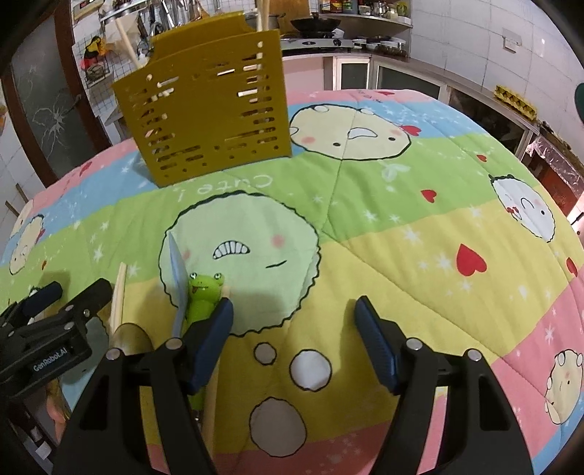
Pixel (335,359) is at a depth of 0.10 m.
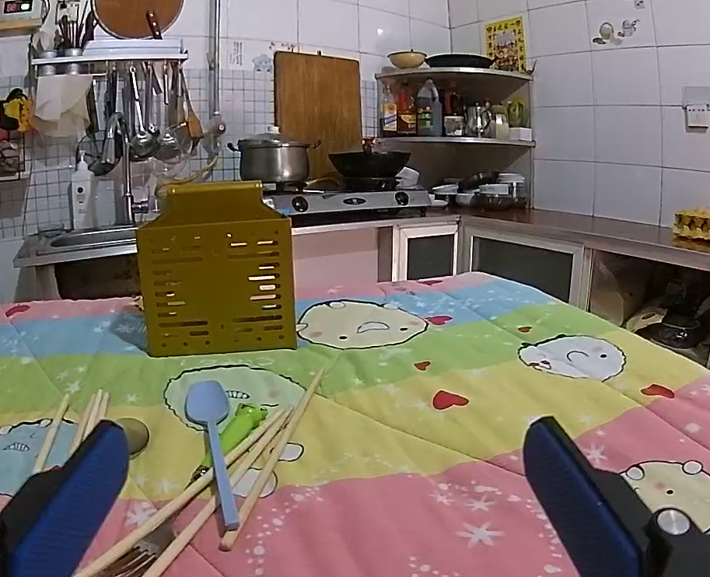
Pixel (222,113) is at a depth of 1.76 m.
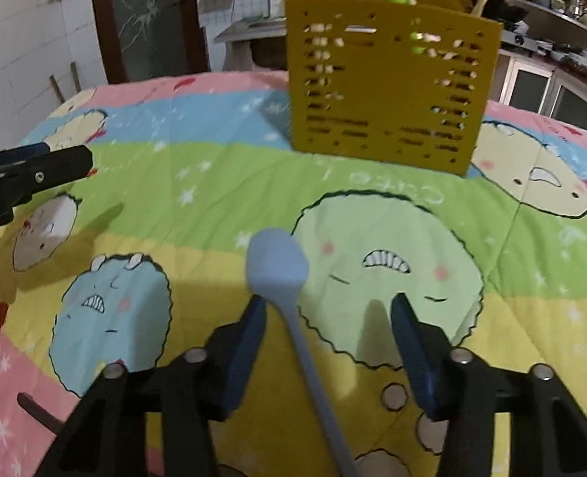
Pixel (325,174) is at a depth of 0.21 m.
